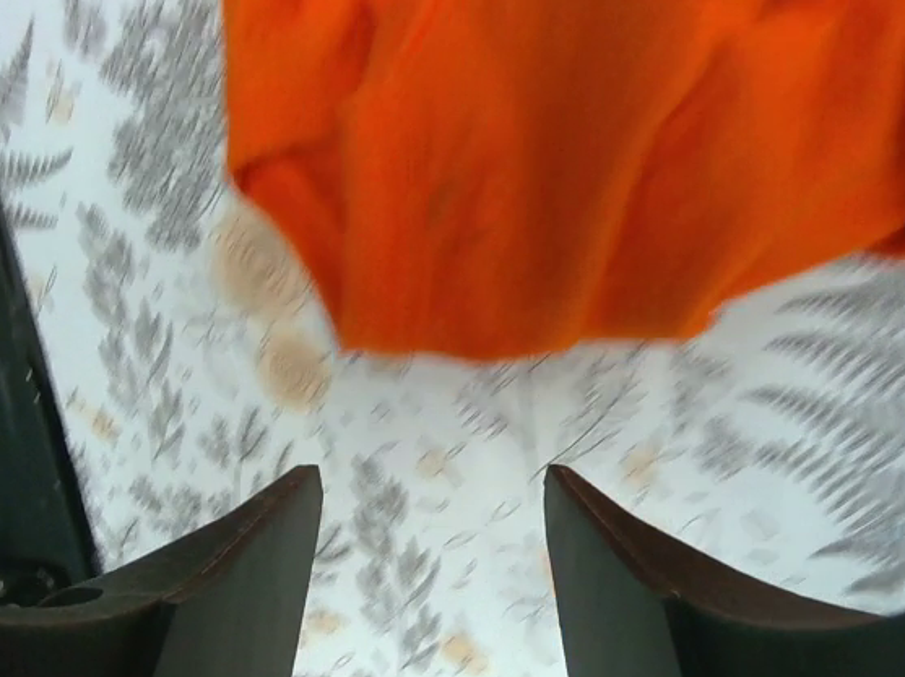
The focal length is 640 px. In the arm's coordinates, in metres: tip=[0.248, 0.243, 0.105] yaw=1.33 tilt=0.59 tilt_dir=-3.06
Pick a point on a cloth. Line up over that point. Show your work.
Cloth: at (494, 177)
Going straight down, the gripper lands at: (482, 376)
Offset right in the image: about 0.007 m
Offset up in the image: about 0.068 m
Image right, in the arm's axes = (cos(yaw), sin(yaw)) = (cos(1.33), sin(1.33)) = (0.238, 0.971)
Image up, in the arm's axes = (-sin(yaw), cos(yaw)) = (-0.971, 0.238)
Move = offset right * image right + offset up * image up = 0.007 * (0.238, 0.971) + 0.068 * (-0.971, 0.238) = (-0.064, 0.023) m
Goal = tip + move = (0.248, 0.243) + (-0.064, 0.023) = (0.184, 0.266) m
Length of the move = sqrt((-0.064)^2 + 0.023^2) = 0.068 m
Already lined up (within 0.02 m)? 0.068 >= 0.02, so no
